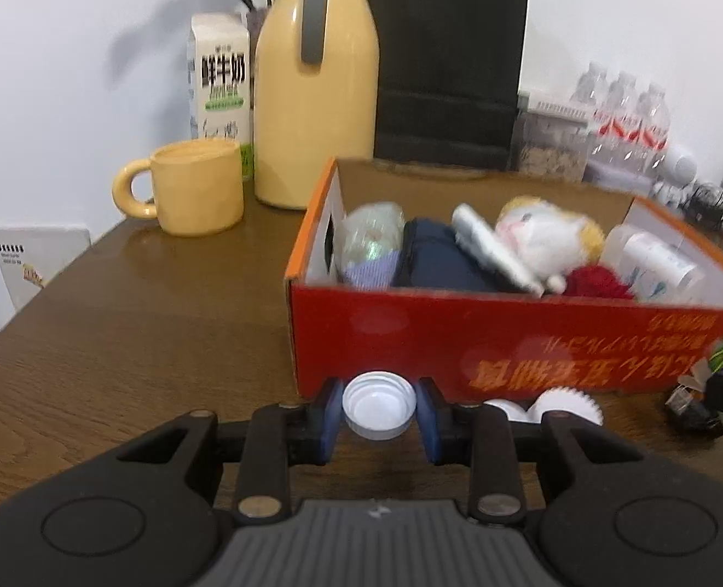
more distant of the point at x=476, y=311 / the point at x=352, y=53: point at x=352, y=53
depth at the point at x=233, y=447 (millimetres): 93
more remote of the point at x=645, y=183 and the point at x=551, y=376: point at x=645, y=183
3D distance between the point at x=476, y=311 and the point at x=255, y=274 (millimetres): 200
the point at x=255, y=274 depth (millimetres): 317
the point at x=417, y=190 range from camera (millimetres): 372
the point at x=417, y=190 ↔ the point at x=233, y=447 distance (millimetres): 321
